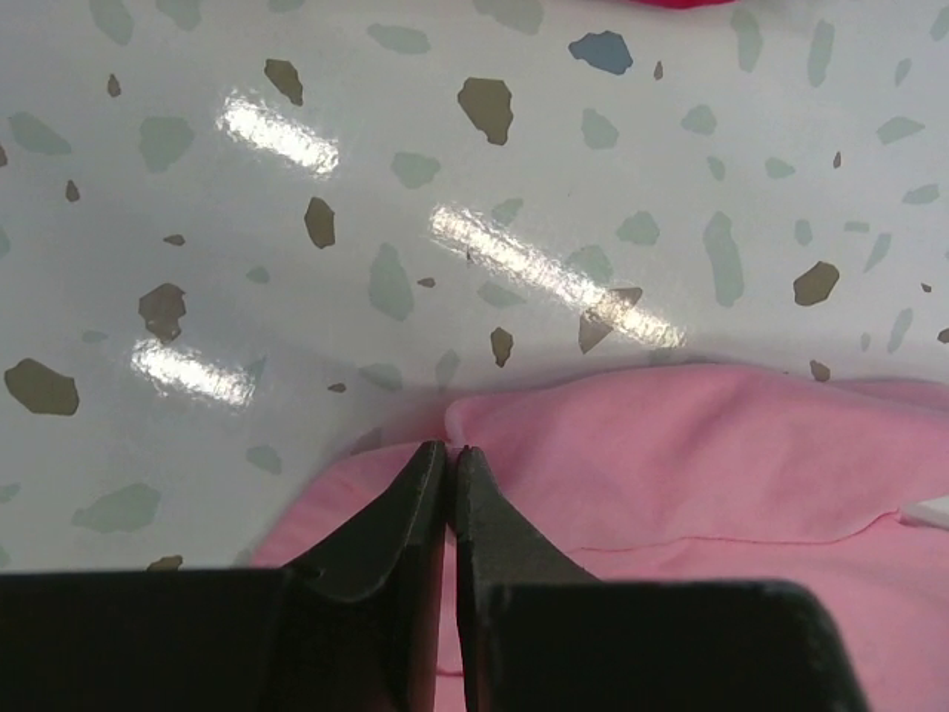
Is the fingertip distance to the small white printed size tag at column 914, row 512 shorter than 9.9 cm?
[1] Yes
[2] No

2

